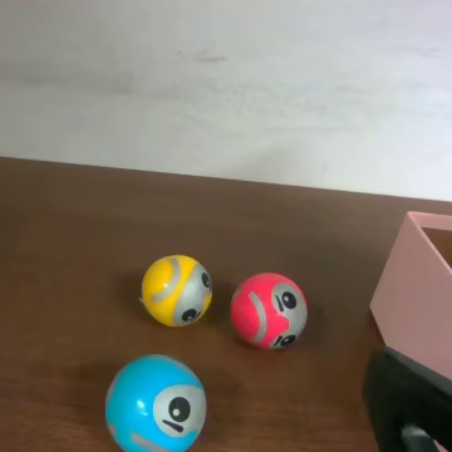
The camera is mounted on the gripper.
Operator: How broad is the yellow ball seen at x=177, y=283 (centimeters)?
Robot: 5.6 centimeters
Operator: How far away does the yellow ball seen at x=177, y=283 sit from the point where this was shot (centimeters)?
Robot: 32.1 centimeters
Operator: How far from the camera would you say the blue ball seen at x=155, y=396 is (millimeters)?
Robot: 221 millimeters
